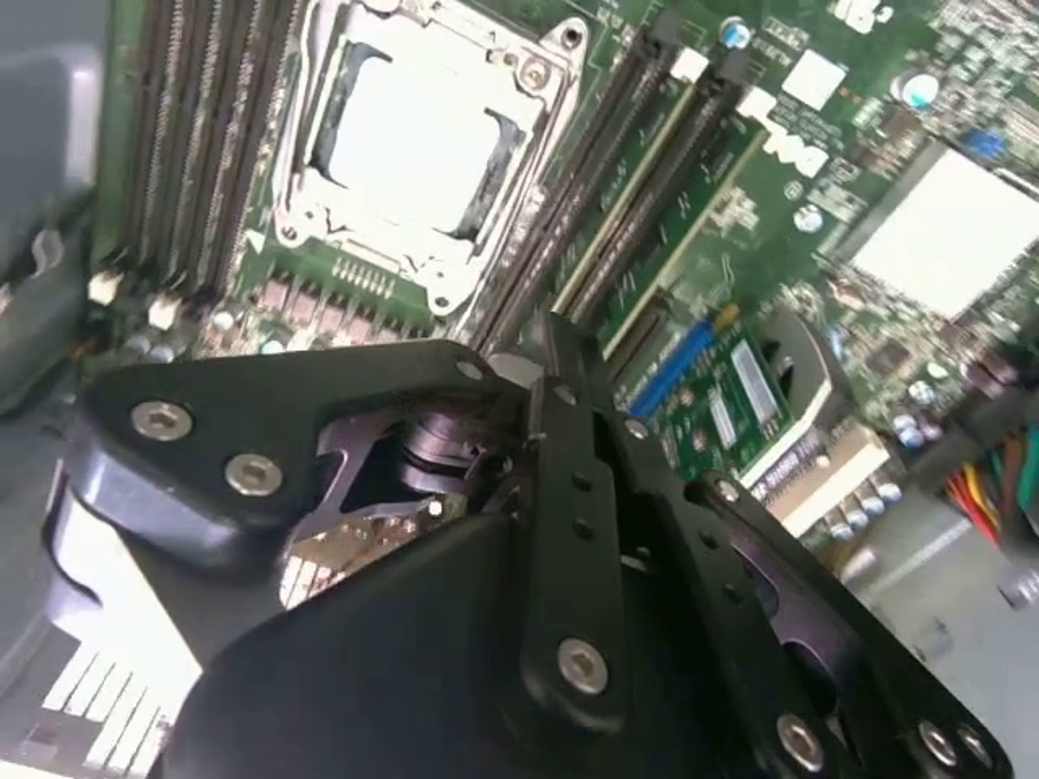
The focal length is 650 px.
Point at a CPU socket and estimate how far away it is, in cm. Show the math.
Position in the image: (431, 114)
Endpoints: (289, 122), (540, 173)
Apparent span = sqrt((540 - 289)**2 + (173 - 122)**2) = 256 px
Real span ~ 7.7 cm
Distance from the camera = focal length * real span / apparent span = 650 * 7.7 / 256 = 19.6 cm
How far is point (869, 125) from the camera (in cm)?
18.7
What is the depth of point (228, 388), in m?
0.085
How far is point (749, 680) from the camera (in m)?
0.072
